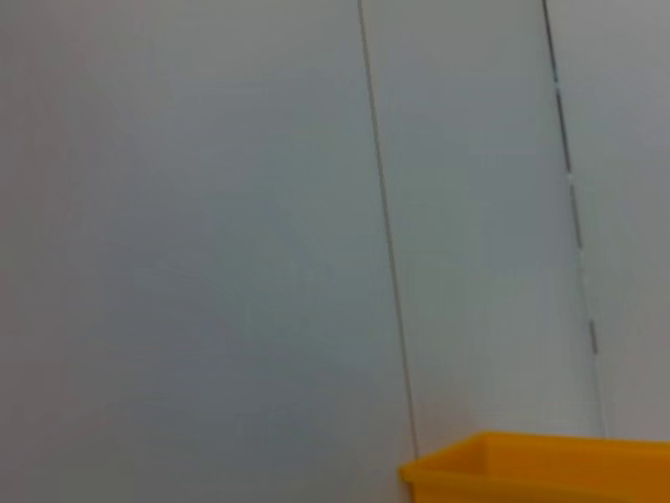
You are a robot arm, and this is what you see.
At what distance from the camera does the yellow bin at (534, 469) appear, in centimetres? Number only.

56.9

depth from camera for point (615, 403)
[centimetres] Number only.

81.9

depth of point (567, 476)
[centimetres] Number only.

54.9

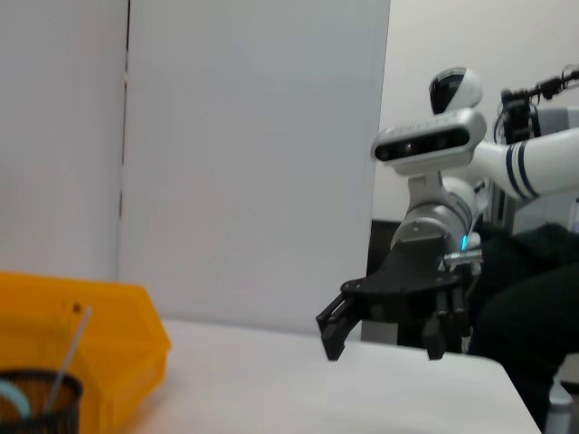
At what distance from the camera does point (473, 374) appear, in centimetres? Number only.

72.1

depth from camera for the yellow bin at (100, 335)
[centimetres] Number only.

57.2

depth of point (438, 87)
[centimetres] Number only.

211.4

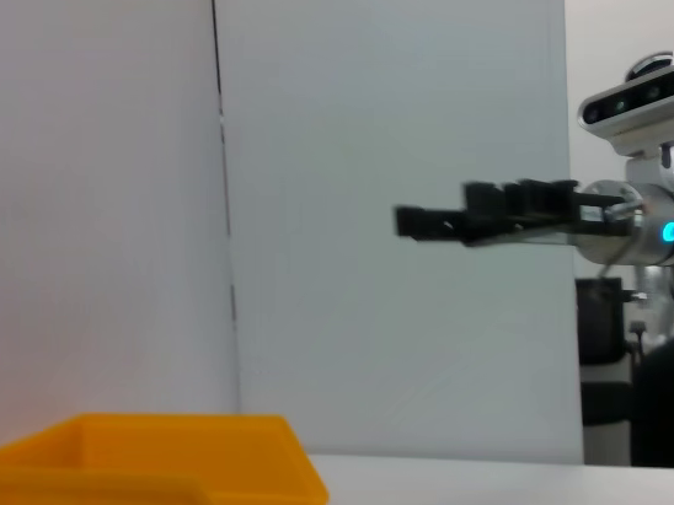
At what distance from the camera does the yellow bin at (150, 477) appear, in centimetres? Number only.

46.0

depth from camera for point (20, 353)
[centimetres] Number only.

57.3

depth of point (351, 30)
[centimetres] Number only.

85.5

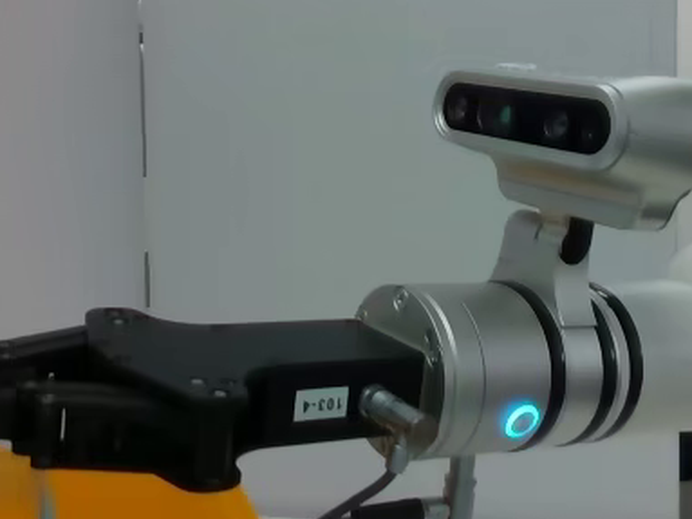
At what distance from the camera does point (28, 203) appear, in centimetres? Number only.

70.4

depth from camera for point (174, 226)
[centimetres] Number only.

86.3

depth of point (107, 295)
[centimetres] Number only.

81.3

